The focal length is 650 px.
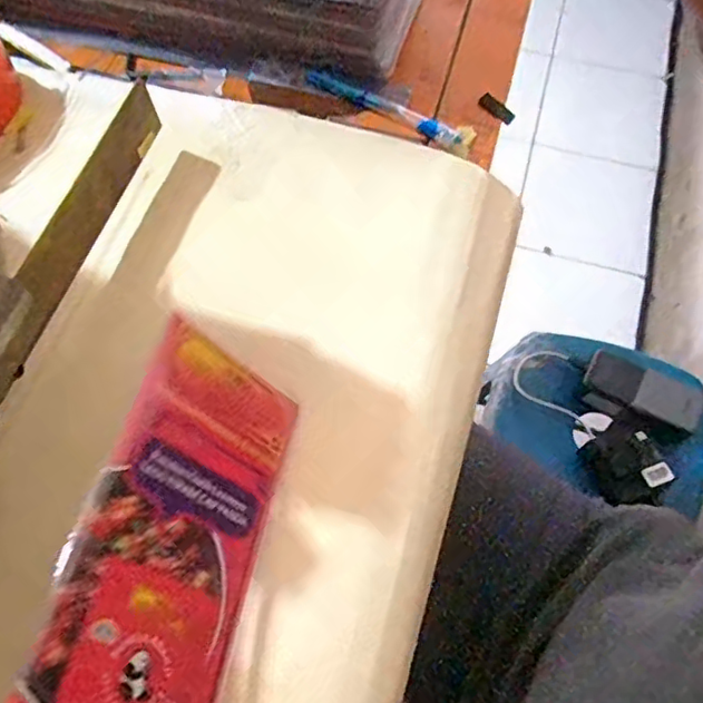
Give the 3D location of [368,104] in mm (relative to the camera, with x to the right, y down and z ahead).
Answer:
(12, -189, 510)

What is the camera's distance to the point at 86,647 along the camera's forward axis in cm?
26.5

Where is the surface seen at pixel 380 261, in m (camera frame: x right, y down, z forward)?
(0.020, -0.063, 0.463)

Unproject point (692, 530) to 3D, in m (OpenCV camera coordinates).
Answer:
(0.304, 0.161, 0.593)

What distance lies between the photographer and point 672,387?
778 mm

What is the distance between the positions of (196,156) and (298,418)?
225 millimetres

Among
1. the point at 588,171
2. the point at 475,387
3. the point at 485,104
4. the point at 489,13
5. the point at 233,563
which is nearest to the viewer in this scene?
the point at 233,563

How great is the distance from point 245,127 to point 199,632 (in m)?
0.357

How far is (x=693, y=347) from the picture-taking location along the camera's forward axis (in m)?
1.154

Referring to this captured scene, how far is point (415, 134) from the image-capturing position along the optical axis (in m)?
0.502

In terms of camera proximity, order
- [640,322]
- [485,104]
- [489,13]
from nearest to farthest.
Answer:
[485,104] → [489,13] → [640,322]

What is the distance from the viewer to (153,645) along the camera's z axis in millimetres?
290

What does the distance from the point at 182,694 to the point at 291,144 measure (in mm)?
371

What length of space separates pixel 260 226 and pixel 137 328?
11.4cm

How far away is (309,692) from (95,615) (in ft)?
0.414

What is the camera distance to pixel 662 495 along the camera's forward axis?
758mm

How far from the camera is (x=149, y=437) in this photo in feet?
1.027

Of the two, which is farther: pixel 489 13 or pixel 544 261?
pixel 544 261

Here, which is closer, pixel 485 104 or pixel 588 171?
pixel 485 104

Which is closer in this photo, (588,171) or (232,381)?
(232,381)

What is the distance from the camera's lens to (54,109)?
0.508 meters

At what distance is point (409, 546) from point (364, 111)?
323mm

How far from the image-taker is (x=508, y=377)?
79.7cm
